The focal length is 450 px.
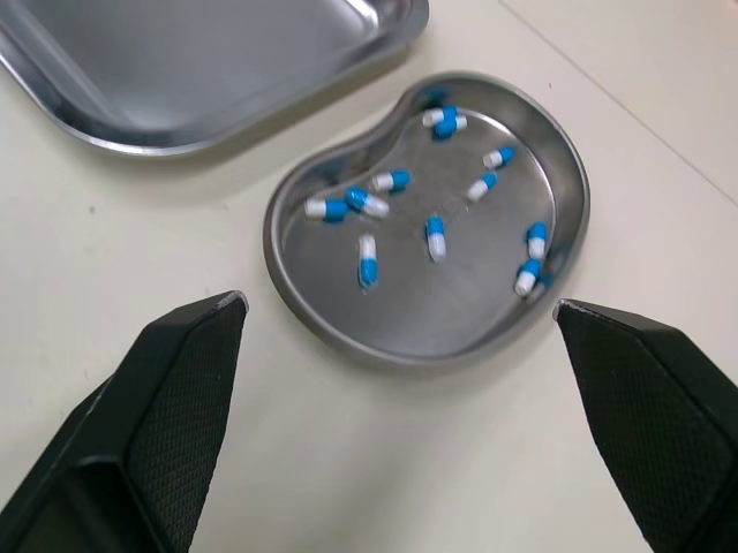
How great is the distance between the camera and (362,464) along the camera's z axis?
17.0 centimetres

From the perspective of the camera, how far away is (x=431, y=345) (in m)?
0.196

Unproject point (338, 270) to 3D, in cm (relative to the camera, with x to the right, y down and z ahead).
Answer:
(-1.3, -0.4, 19.8)

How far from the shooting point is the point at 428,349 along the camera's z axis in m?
0.194

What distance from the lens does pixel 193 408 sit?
7.0 cm

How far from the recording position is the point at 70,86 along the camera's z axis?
0.637 feet

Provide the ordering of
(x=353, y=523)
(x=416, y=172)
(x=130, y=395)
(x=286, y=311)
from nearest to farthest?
(x=130, y=395), (x=353, y=523), (x=286, y=311), (x=416, y=172)

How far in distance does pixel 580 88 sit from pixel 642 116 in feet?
0.157

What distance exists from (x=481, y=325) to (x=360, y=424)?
7.2cm

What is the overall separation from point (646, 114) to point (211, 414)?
0.341 m

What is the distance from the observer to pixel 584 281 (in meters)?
0.229

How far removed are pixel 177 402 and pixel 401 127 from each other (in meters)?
0.190

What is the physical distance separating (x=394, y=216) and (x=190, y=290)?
9.9 cm

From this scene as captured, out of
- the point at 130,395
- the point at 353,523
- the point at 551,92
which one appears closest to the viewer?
the point at 130,395

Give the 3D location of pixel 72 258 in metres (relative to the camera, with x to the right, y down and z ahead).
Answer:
(-0.118, -0.009, 0.180)

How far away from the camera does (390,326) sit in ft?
0.636

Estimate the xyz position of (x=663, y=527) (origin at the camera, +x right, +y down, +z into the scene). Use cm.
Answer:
(4.5, 3.7, 6.7)

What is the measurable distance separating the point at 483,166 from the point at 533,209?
35 mm

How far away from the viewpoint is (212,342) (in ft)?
0.263

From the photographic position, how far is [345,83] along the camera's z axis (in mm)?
247

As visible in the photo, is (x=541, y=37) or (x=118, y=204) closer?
(x=118, y=204)

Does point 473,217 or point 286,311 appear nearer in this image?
point 286,311

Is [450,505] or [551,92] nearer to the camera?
[450,505]
